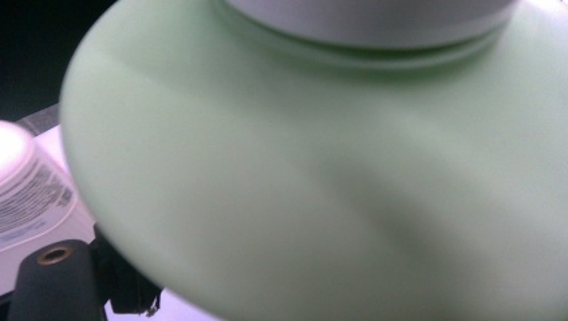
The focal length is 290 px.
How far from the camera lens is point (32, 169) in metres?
0.173

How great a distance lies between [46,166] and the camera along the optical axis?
0.592 ft
